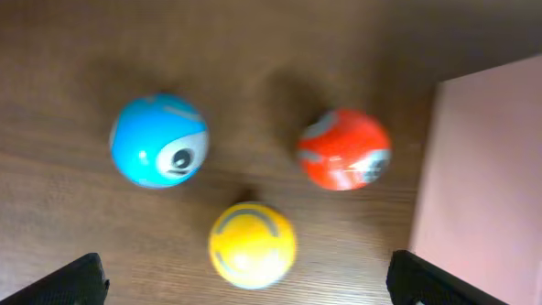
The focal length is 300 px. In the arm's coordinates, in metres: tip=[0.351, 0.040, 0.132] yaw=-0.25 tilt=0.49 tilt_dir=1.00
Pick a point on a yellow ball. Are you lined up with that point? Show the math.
Yellow ball: at (252, 241)
Spot straight below the gripper: (222, 214)
Offset right in the image ≈ 0.018 m
Offset up in the image ≈ -0.014 m
Image right, in the arm's axes = (cos(yaw), sin(yaw)) = (cos(-0.25), sin(-0.25)) = (0.969, -0.247)
Image up, in the arm's axes = (-sin(yaw), cos(yaw)) = (0.247, 0.969)
Move = offset right * image right + offset up * image up = 0.018 * (0.969, -0.247) + (-0.014) * (0.247, 0.969) = (0.014, -0.018) m
Goal = tip + move = (0.351, 0.040) + (0.014, -0.018) = (0.365, 0.022) m
Distance to move = sqrt(0.014^2 + (-0.018)^2) = 0.023 m
Lined up (within 0.02 m)? 0.023 >= 0.02, so no
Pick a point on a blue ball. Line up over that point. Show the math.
Blue ball: at (158, 142)
Spot straight below the gripper: (222, 214)
Offset right in the image ≈ -0.039 m
Offset up in the image ≈ 0.046 m
Image right, in the arm's axes = (cos(yaw), sin(yaw)) = (cos(-0.25), sin(-0.25)) = (0.969, -0.247)
Image up, in the arm's axes = (-sin(yaw), cos(yaw)) = (0.247, 0.969)
Move = offset right * image right + offset up * image up = -0.039 * (0.969, -0.247) + 0.046 * (0.247, 0.969) = (-0.026, 0.054) m
Goal = tip + move = (0.351, 0.040) + (-0.026, 0.054) = (0.325, 0.094) m
Distance to move = sqrt((-0.026)^2 + 0.054^2) = 0.060 m
Lined up before moving (within 0.02 m)? 0.060 >= 0.02, so no
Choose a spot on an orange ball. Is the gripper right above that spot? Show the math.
Orange ball: at (343, 145)
Spot straight below the gripper: (222, 214)
Offset right in the image ≈ 0.078 m
Offset up in the image ≈ 0.047 m
Image right, in the arm's axes = (cos(yaw), sin(yaw)) = (cos(-0.25), sin(-0.25)) = (0.969, -0.247)
Image up, in the arm's axes = (-sin(yaw), cos(yaw)) = (0.247, 0.969)
Move = offset right * image right + offset up * image up = 0.078 * (0.969, -0.247) + 0.047 * (0.247, 0.969) = (0.087, 0.026) m
Goal = tip + move = (0.351, 0.040) + (0.087, 0.026) = (0.438, 0.066) m
Distance to move = sqrt(0.087^2 + 0.026^2) = 0.091 m
Lined up (within 0.02 m)? 0.091 >= 0.02, so no
